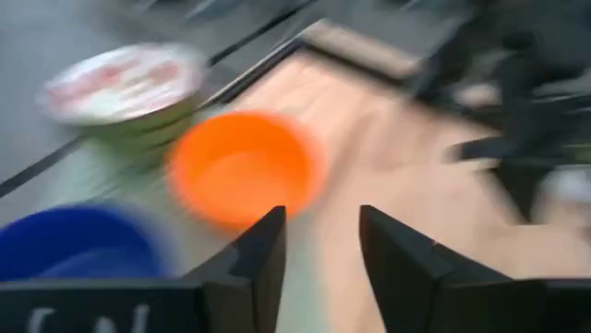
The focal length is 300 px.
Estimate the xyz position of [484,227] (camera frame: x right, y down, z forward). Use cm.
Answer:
(31.1, 9.5, 49.6)

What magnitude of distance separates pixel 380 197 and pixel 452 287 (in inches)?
18.39

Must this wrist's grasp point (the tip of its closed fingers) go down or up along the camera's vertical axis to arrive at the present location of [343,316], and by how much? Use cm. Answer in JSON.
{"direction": "down", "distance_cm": 16.8}

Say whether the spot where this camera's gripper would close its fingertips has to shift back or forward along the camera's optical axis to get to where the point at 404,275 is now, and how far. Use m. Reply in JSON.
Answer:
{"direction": "back", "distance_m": 0.040}

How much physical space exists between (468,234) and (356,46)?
0.54 m

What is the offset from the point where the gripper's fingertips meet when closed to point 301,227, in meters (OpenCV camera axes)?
(-0.005, 0.067, 0.342)

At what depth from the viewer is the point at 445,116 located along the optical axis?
2.215 ft

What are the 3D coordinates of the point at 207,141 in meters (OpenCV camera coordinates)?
(-0.086, -0.027, 0.284)

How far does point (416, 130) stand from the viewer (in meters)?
0.63

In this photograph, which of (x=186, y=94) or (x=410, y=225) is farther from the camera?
(x=410, y=225)

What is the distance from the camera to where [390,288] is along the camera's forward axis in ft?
0.26

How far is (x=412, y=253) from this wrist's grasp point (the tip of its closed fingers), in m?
0.04

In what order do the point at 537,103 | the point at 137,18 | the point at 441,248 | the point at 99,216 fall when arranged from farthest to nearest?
the point at 137,18 > the point at 537,103 > the point at 99,216 > the point at 441,248

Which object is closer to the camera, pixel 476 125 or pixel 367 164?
pixel 367 164

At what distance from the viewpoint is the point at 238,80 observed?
2.106ft

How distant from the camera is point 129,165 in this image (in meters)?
0.43

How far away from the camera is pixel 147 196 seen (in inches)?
17.47

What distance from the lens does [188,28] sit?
2.20 metres

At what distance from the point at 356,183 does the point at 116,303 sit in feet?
1.64

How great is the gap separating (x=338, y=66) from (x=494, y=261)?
532mm

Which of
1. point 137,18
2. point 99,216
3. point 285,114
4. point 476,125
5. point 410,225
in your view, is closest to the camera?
point 99,216

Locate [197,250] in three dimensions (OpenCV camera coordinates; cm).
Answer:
(-13.7, 10.9, 40.5)

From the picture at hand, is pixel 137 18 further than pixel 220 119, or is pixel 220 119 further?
pixel 137 18

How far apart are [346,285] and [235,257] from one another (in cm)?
37.3

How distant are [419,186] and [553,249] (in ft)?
0.76

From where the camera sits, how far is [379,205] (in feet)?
1.62

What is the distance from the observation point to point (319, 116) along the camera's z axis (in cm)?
61.8
